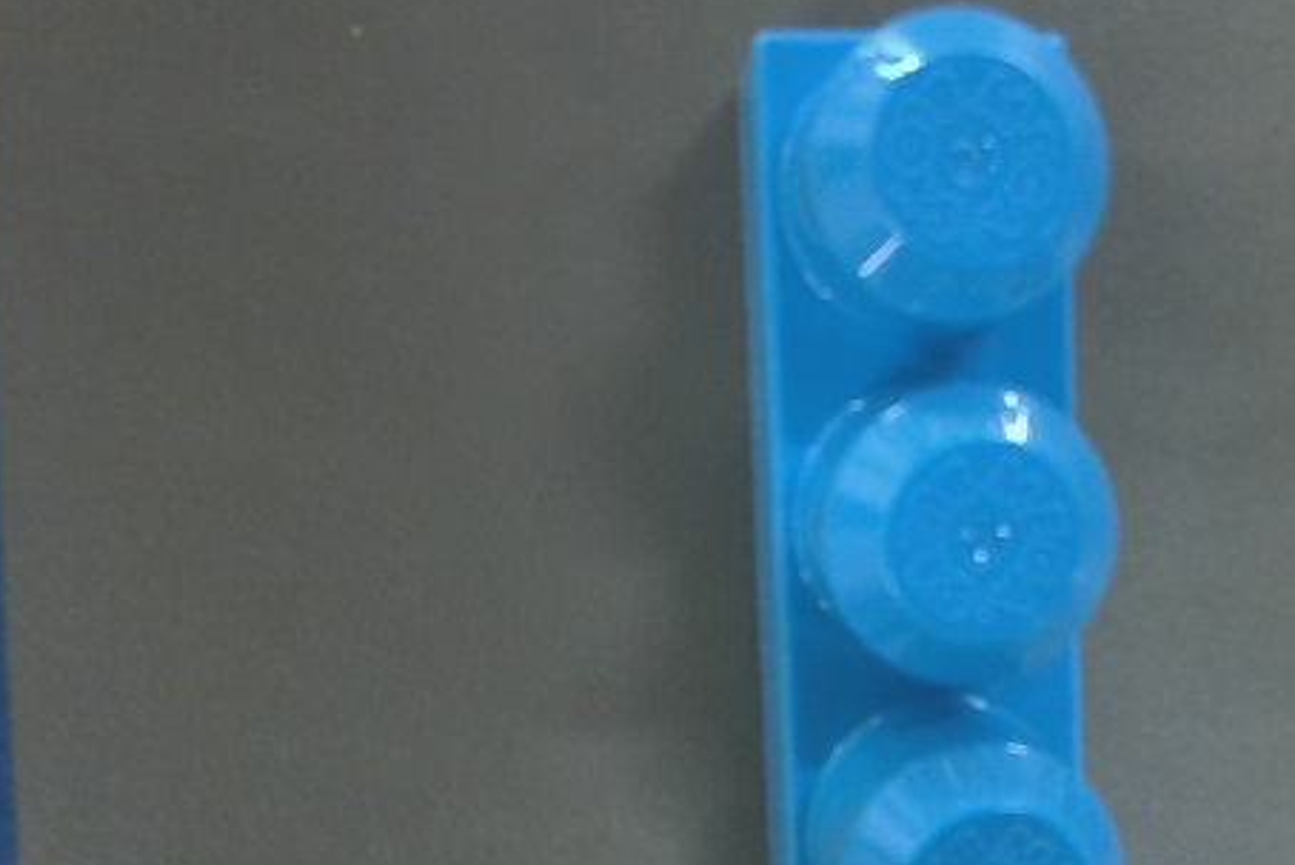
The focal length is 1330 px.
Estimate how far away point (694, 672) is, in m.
0.15
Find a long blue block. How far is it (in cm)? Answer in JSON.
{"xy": [922, 155], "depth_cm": 11.0}
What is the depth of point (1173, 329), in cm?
16.0
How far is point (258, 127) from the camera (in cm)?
13.9
